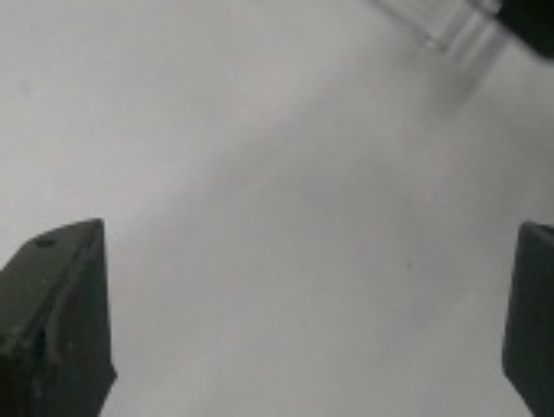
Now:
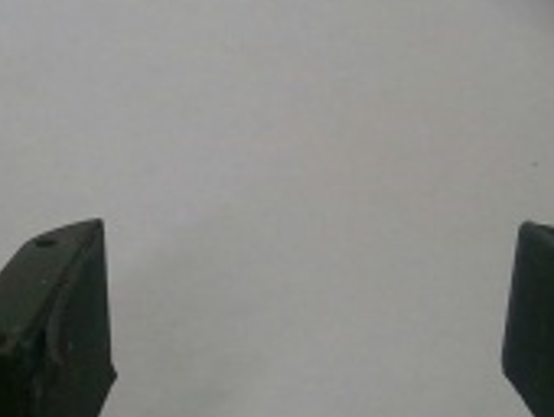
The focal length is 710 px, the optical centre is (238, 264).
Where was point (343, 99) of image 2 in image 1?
[204, 224]
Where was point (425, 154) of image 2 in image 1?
[294, 273]
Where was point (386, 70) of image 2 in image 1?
[249, 181]
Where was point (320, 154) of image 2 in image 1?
[182, 294]
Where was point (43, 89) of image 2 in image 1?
out of view
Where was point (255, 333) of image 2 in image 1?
out of view
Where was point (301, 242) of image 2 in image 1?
[163, 403]
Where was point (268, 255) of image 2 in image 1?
out of view
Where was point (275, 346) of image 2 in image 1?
out of view
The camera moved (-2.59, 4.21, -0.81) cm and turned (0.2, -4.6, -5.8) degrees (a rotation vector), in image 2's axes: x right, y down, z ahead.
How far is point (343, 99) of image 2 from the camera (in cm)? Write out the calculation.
Match in image 1: (204, 224)
Lens distortion: small
Corrected for the turn = (204, 224) rotated by (-0.2, 4.6, 5.8) degrees = (265, 226)
Shift in y = 226 - 99 = 127 px
Pixels from centre = 226 - 264 = -38 px
Depth = (focal length * move down - pixels from centre * move ahead) / shift = (710 * 4.21 - (-38) * (-0.81)) / 127 = (2989.1 - 30.78) / 127 = 2958.32 / 127 = 23.3 cm
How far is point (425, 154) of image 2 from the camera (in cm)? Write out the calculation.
Match in image 1: (294, 273)
Lens distortion: small
Corrected for the turn = (294, 273) rotated by (-0.2, 4.6, 5.8) degrees = (350, 284)
Shift in y = 284 - 154 = 130 px
Pixels from centre = 284 - 264 = 20 px
Depth = (focal length * move down - pixels from centre * move ahead) / shift = (710 * 4.21 - 20 * (-0.81)) / 130 = (2989.1 - (-16.2)) / 130 = 3005.3 / 130 = 23.1 cm
